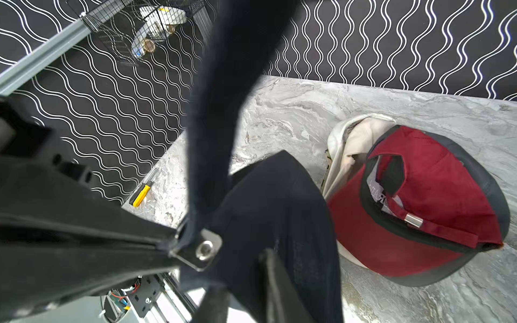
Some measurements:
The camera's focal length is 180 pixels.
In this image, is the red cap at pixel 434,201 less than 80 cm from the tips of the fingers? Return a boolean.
True
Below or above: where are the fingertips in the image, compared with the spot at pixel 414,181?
Below
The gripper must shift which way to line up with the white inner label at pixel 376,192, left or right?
Right
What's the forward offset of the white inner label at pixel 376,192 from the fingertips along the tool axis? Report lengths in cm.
21.3 cm
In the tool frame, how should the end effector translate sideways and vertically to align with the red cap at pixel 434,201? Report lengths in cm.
Right: 30.9 cm; down: 11.0 cm
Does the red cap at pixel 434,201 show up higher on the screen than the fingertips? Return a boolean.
True
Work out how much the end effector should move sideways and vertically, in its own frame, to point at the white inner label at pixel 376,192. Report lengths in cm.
Right: 23.1 cm; down: 11.5 cm
